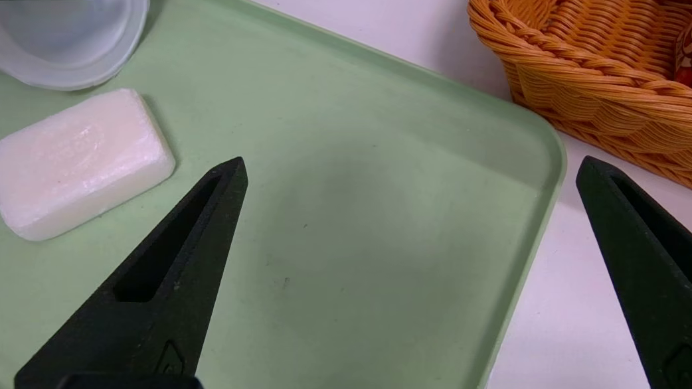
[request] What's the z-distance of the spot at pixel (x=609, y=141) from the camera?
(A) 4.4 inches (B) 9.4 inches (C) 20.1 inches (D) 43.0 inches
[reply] (B) 9.4 inches
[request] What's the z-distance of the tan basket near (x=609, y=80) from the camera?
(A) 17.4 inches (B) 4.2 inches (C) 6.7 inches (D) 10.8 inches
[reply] (C) 6.7 inches
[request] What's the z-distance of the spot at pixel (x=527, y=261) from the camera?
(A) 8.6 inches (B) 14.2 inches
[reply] (A) 8.6 inches
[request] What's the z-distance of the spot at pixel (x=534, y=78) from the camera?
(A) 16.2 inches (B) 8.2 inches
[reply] (B) 8.2 inches
